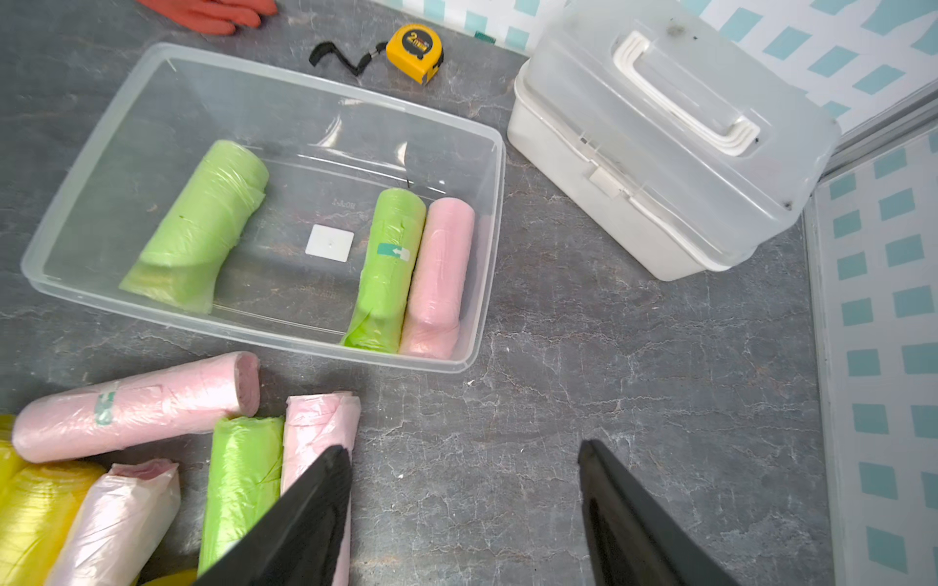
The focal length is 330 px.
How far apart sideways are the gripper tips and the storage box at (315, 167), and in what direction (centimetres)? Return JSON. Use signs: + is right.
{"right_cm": -16.0}
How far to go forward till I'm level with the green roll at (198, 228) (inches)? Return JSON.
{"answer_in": 7.7}
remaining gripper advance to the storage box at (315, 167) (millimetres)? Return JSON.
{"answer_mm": 303}
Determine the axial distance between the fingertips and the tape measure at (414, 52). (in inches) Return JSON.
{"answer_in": 15.6}
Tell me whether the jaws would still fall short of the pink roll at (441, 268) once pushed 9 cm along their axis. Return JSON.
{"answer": true}
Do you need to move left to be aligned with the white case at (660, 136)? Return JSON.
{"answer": false}
